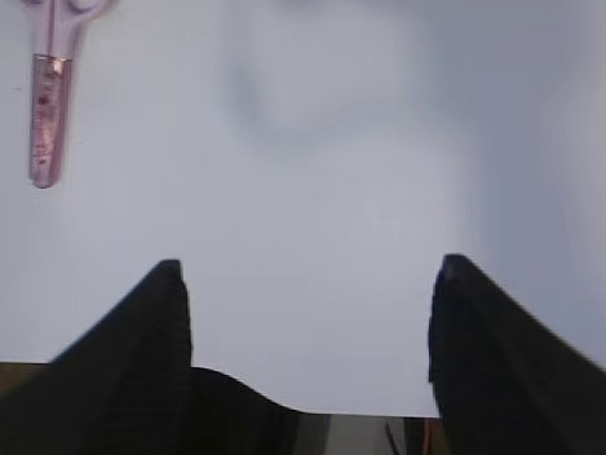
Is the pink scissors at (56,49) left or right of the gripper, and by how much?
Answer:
4.7 inches left.
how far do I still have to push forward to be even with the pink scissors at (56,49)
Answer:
8.1 inches.
